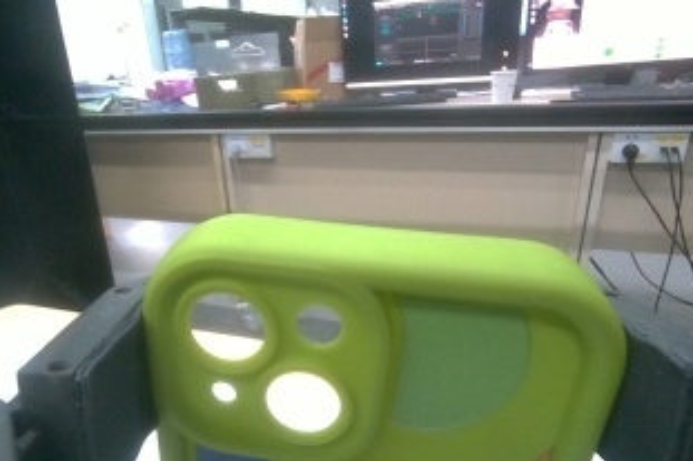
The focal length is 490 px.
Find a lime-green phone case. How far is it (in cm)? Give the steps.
Pixel: (388, 361)
Opposite edges: (152, 375), (620, 375)
Size in the image = 620 - 152 = 468 px
Physical size ≈ 7.8 cm
Distance from the camera = focal length × physical size / size in the image = 490 × 7.8 / 468 = 8.2 cm
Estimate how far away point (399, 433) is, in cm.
8.4
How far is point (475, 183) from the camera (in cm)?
150.6
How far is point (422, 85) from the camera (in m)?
1.808
